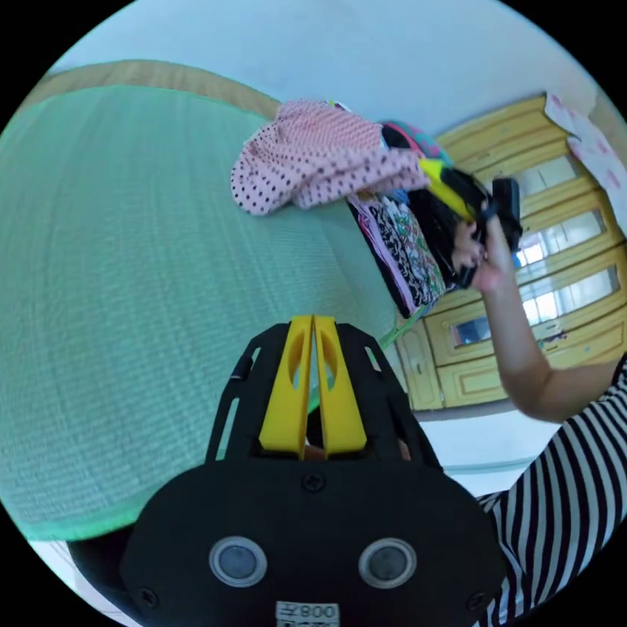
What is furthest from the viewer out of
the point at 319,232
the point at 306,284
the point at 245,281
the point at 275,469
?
the point at 319,232

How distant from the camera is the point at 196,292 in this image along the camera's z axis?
234 mm

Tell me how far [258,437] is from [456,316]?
162.0 centimetres

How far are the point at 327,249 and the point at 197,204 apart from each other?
11.41 inches

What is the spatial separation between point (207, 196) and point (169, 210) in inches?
2.83

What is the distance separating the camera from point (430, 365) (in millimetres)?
1432

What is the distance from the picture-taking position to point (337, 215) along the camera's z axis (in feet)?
1.89

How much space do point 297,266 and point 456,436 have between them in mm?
1884

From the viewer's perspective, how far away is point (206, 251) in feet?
0.83

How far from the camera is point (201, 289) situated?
0.24 metres

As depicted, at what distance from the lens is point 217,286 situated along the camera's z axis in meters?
0.25

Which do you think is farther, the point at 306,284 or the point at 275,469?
the point at 306,284

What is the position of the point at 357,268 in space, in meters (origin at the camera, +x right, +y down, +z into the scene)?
(0.118, -0.121, 0.543)

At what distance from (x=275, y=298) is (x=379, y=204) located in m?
0.55

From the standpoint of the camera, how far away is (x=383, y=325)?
1.782ft

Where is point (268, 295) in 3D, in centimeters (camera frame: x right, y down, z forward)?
(-6.7, -2.8, 30.4)

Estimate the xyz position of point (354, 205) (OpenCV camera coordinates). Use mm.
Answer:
(139, -372, 656)

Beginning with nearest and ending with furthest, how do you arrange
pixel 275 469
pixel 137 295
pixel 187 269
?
1. pixel 275 469
2. pixel 137 295
3. pixel 187 269

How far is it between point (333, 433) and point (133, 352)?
22.4 cm

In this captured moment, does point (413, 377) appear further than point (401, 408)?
Yes

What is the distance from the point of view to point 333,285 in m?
0.43

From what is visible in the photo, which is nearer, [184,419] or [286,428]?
[286,428]

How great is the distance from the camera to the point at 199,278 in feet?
0.79
